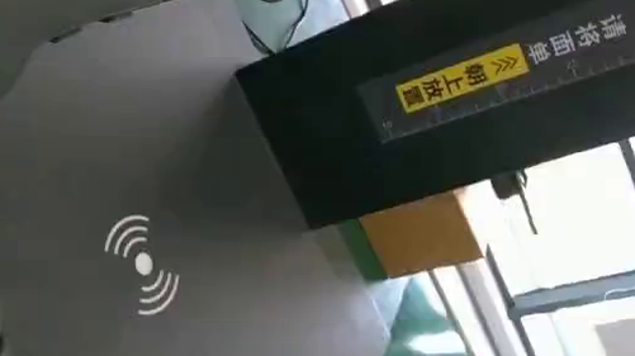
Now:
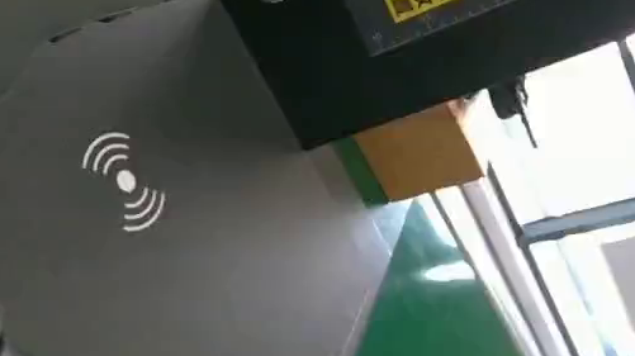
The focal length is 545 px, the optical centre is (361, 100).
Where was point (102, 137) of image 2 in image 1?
[123, 220]
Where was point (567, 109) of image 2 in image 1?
[560, 180]
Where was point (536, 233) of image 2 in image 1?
[528, 305]
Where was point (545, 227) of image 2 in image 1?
[537, 299]
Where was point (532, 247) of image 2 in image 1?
[524, 320]
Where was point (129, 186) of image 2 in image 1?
[147, 270]
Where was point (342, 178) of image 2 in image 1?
[345, 257]
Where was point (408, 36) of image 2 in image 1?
[418, 125]
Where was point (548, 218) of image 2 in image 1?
[539, 290]
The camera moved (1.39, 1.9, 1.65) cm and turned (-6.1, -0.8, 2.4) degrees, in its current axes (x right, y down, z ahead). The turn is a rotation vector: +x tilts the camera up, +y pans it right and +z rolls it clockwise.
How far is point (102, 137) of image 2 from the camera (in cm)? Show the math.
Same point in image 1: (123, 220)
Lens distortion: small
Corrected for the turn = (123, 220) rotated by (6.1, 0.8, -2.4) degrees = (140, 169)
Shift in x = 140 - 102 = 38 px
Pixels from centre = 140 - 361 = -221 px
Depth = (focal length × move right - pixels from centre × move ahead) / shift = (545 × 1.39 - (-221) × 1.65) / 38 = (757.55 - (-364.65)) / 38 = 1122.2 / 38 = 29.5 cm
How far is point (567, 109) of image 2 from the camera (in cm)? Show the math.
Same point in image 1: (560, 180)
Lens distortion: small
Corrected for the turn = (560, 180) rotated by (6.1, 0.8, -2.4) degrees = (569, 113)
Shift in y = 113 - 109 = 4 px, too small to triangulate
Depth by eye ≈ 235.3 cm
